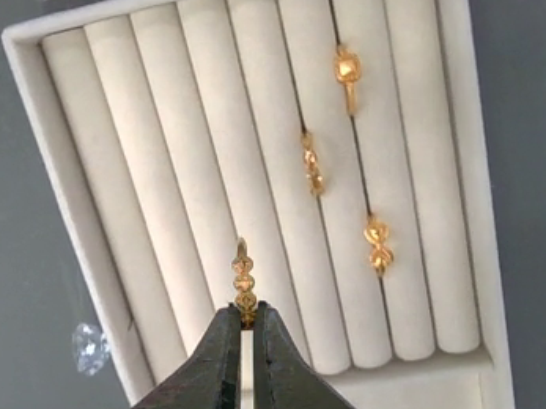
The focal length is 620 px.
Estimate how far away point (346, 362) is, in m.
0.231
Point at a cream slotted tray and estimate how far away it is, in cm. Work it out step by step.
Position in the image: (173, 96)
Endpoints: (69, 232), (489, 179)
Span in pixels = √((489 - 69)² + (232 - 179)²) = 423 px
Real span ≈ 13.4 cm
Distance from the camera = focal length × real span / span in pixels = 620 × 13.4 / 423 = 19.6 cm
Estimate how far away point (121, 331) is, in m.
0.217
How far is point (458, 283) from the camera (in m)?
0.216
